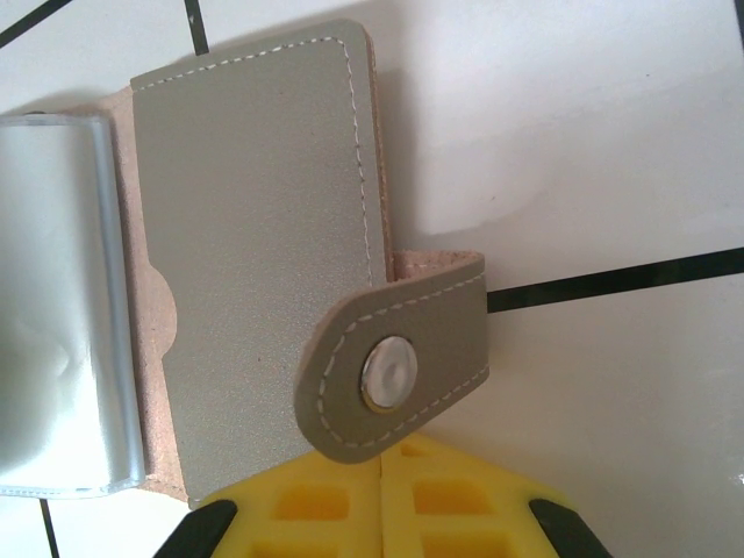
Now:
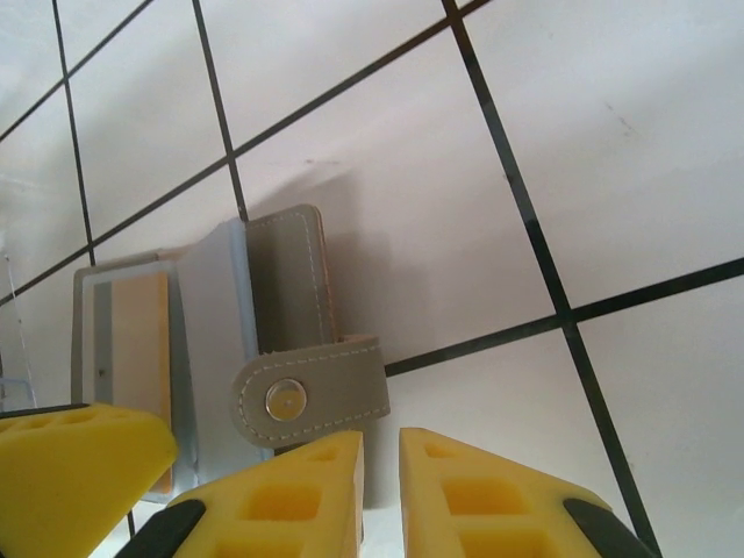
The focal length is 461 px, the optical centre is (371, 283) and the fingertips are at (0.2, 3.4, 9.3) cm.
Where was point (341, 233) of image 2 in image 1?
[386, 70]
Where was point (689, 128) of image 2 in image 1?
out of view
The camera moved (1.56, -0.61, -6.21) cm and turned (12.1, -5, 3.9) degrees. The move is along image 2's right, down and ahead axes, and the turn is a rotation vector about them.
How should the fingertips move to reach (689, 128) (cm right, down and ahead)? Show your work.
Match in image 1: out of view, so can't triangulate
Depth by eye ≈ 11.3 cm
Right of the camera = (x - centre x) * depth / focal length = (689 - 371) * 11.3 / 461 = 7.8 cm
Down from the camera = (y - centre y) * depth / focal length = (128 - 283) * 11.3 / 461 = -3.8 cm
Offset = (right, down, depth) - fingertips = (7.8, -3.8, 11.3) - (0.2, 3.4, 9.3) = (7.6, -7.2, 2.0) cm
Between the fingers? no
